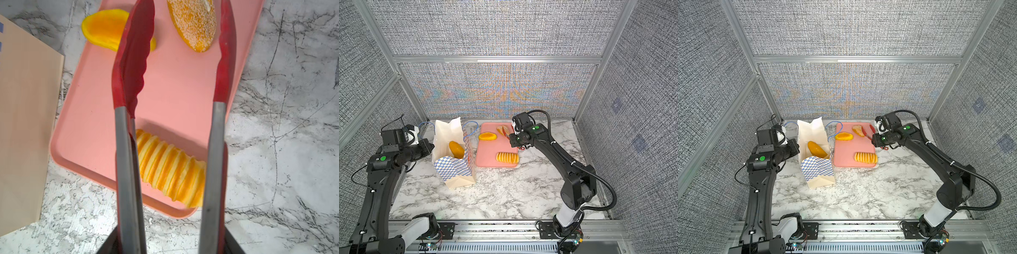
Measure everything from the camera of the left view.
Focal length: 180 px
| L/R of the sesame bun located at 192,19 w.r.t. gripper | right |
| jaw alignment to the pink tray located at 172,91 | right 0.6 centimetres, up 0.4 centimetres |
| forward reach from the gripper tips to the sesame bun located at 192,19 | 24.0 centimetres |
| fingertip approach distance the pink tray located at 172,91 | 23.8 centimetres |
